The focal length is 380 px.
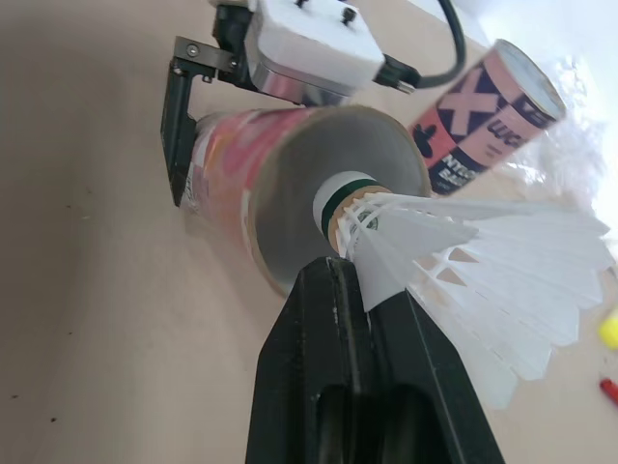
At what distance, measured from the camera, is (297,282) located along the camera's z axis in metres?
0.08

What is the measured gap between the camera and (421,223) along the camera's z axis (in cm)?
8.3

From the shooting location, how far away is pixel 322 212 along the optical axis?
4.60 inches

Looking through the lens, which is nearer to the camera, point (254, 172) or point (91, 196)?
point (254, 172)

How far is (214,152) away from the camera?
0.16 meters

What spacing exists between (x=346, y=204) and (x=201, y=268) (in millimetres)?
138

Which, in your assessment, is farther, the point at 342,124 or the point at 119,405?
the point at 119,405

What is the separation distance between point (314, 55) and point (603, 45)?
646 mm

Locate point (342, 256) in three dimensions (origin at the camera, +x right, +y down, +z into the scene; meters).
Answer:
(0.008, 0.006, 0.100)

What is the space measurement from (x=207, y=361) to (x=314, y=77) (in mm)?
148

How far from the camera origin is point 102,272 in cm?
19.1

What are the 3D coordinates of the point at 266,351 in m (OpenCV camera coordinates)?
(-0.007, 0.020, 0.063)

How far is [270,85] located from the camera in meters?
0.14

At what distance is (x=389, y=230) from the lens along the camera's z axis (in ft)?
0.28

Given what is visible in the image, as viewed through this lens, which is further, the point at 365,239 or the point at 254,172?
the point at 254,172

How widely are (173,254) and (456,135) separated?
0.20m

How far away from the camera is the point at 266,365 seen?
0.201 ft

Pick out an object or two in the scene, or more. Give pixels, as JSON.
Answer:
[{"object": "white shuttlecock", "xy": [473, 262]}]
